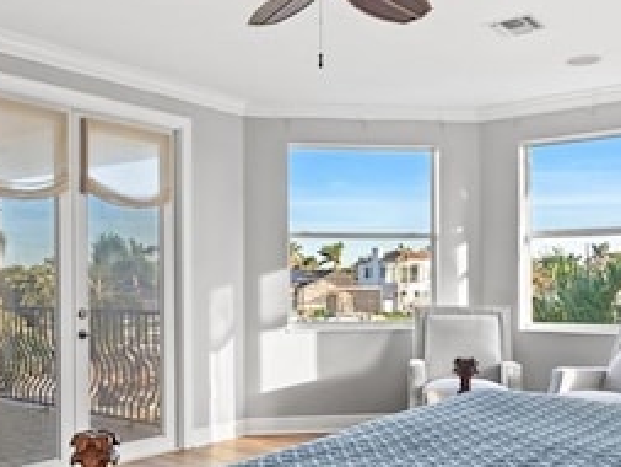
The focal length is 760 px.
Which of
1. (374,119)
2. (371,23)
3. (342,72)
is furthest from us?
(374,119)

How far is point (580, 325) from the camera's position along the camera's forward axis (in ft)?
18.5

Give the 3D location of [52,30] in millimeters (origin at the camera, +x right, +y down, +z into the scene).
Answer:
(-1377, -1072, 4193)

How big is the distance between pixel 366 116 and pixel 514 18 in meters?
2.04

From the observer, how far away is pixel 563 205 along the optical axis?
5.80 m

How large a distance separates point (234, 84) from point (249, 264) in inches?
52.2

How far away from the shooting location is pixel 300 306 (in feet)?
19.6

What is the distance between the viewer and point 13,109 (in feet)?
14.2

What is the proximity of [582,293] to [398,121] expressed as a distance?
1.93 metres

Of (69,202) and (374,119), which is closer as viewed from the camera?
(69,202)

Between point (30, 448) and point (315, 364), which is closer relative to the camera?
point (30, 448)

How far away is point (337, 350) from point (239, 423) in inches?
37.1

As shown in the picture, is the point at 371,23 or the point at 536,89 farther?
the point at 536,89

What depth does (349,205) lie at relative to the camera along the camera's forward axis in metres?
6.04

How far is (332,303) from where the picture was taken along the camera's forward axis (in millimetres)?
5988

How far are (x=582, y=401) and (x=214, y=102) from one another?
12.4 feet

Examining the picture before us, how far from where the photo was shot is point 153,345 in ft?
16.8

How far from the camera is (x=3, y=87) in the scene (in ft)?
14.1

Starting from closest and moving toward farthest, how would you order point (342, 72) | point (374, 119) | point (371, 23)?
point (371, 23) < point (342, 72) < point (374, 119)

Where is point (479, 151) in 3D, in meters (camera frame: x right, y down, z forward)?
(1.35, -0.64, 6.11)

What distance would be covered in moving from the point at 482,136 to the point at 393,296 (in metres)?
1.45

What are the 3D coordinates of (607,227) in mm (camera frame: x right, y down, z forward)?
(2185, -33, 5595)

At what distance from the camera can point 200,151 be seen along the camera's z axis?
18.0 ft
